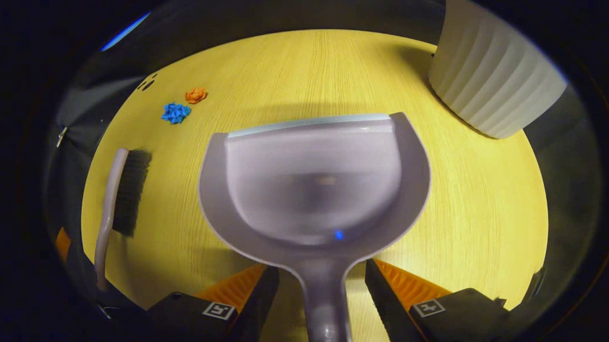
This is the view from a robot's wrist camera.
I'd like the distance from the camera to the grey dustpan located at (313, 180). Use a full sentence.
The distance between the lens and the grey dustpan located at (313, 180) is 16.7 centimeters.
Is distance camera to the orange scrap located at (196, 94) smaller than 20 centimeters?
no
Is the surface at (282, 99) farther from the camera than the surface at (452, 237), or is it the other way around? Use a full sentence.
Checking the surface at (282, 99) against the surface at (452, 237), the farther from the camera turns out to be the surface at (282, 99).
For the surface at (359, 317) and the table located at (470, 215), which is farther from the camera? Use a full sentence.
Comparing the table located at (470, 215) and the surface at (359, 317), the more distant object is the table located at (470, 215).
